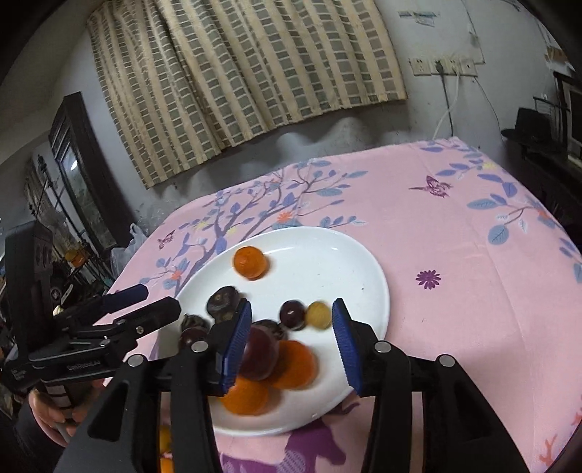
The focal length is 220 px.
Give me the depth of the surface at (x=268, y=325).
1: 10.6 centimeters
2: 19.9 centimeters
2
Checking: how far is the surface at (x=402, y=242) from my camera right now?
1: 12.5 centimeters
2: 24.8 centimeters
2
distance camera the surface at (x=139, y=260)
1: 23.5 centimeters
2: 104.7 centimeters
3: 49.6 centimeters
3
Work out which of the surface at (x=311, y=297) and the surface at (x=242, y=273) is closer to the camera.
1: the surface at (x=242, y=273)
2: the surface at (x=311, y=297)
2
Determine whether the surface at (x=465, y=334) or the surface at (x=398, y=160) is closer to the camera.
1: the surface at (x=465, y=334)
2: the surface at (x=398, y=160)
1
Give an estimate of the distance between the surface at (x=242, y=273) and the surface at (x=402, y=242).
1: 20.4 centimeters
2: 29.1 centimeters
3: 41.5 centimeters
1
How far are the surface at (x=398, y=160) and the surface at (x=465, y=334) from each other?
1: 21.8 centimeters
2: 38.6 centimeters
2
